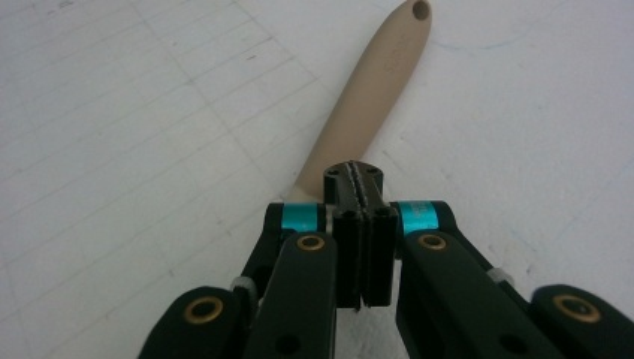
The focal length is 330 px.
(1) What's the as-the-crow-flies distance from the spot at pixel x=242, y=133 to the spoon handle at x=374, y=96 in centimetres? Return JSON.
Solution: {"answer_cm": 5.7}
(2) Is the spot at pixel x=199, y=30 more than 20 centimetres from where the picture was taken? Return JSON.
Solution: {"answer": false}
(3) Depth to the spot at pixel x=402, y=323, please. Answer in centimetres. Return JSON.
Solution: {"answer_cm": 7.2}
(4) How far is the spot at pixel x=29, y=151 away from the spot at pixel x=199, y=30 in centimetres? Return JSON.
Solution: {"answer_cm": 9.7}
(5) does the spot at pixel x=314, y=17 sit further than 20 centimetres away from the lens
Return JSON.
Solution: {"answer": false}
